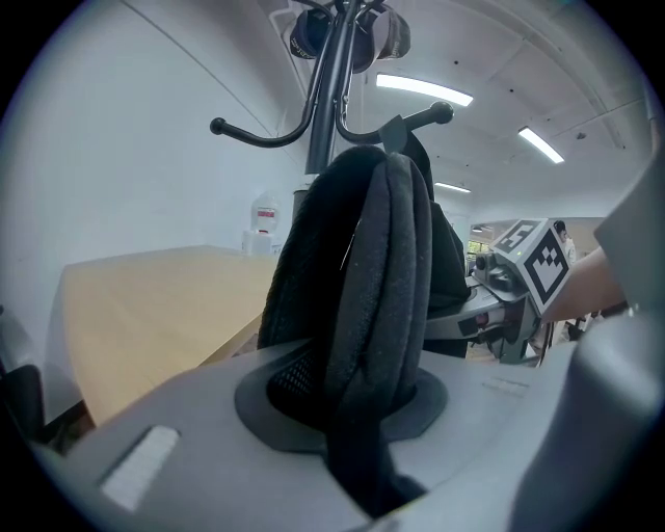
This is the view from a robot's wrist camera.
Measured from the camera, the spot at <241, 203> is 1417 mm away.
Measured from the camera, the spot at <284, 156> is 1987 mm away.
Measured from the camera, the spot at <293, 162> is 2303 mm away.
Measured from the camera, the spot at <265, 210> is 1644 mm away.
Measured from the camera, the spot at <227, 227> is 1284 mm away.
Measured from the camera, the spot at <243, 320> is 265 mm away.
